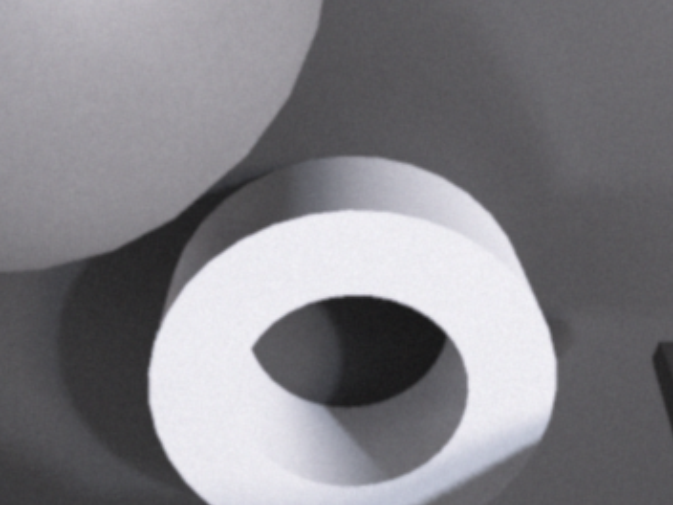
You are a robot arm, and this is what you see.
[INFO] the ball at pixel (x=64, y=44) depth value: 6.4 cm
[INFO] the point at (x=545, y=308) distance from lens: 14.8 cm
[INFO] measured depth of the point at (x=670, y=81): 13.1 cm
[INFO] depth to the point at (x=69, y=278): 14.3 cm
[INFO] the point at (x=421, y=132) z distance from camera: 13.4 cm
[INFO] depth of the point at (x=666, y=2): 12.6 cm
